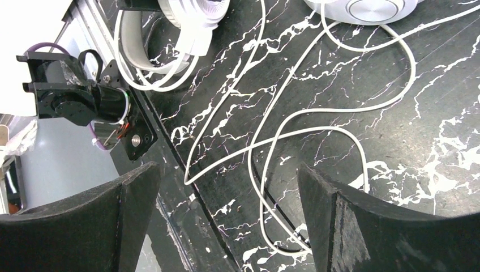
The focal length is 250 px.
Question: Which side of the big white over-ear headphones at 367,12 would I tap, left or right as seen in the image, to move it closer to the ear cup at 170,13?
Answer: right

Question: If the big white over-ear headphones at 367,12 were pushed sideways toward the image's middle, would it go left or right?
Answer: left

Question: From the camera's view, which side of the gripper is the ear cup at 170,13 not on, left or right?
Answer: right

